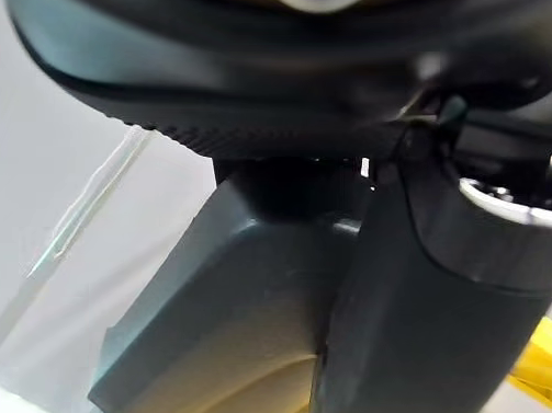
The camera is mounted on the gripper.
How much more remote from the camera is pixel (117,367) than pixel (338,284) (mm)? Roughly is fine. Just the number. 32
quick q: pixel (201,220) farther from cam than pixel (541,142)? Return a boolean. True
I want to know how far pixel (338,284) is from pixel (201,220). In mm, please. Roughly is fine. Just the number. 41
